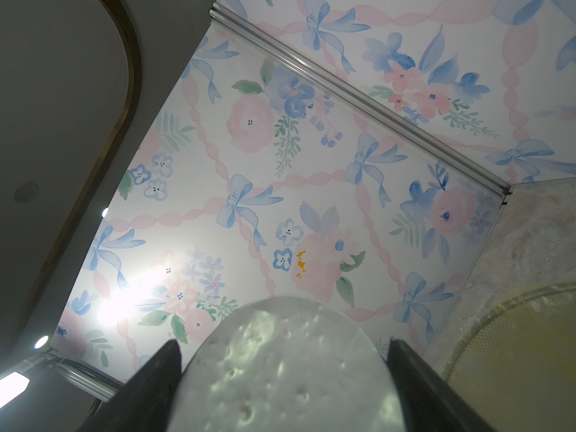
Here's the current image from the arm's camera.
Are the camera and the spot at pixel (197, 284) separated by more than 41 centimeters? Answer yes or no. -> Yes.
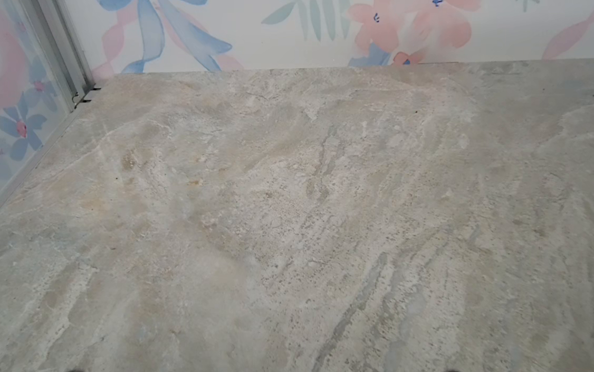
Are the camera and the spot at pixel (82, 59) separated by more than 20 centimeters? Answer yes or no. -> Yes.
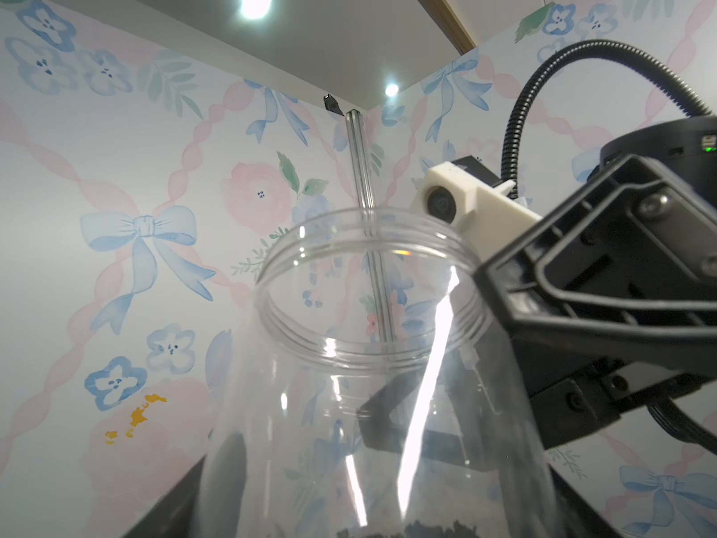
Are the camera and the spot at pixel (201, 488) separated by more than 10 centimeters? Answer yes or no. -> No.
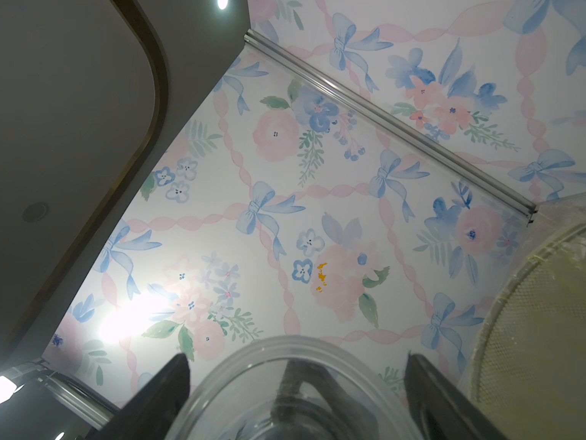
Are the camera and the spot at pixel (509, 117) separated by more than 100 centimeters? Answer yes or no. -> No.
